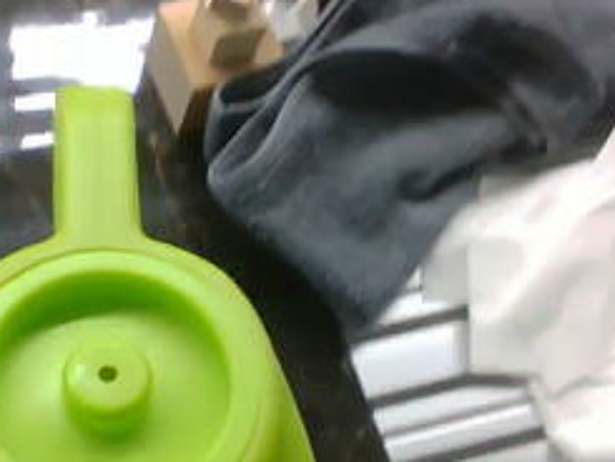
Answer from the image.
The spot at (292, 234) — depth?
25.0 inches
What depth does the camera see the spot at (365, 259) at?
26.1 inches
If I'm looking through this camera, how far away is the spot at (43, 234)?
25.4 inches
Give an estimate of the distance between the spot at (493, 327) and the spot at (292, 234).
5.4 inches
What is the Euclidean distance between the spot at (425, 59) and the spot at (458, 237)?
4.7 inches
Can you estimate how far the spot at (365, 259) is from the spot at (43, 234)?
7.3 inches
